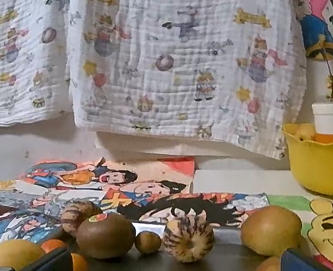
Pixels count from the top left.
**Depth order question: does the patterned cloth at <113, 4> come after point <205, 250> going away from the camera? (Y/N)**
Y

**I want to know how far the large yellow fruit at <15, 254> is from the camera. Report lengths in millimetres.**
Maybe 250 mm.

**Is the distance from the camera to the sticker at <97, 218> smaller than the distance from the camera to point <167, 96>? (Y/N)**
Y

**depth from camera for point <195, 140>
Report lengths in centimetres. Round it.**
Estimated at 65 cm.

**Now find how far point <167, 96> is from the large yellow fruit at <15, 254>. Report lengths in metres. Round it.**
0.45 m or so.

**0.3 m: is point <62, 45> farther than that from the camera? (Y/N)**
Y

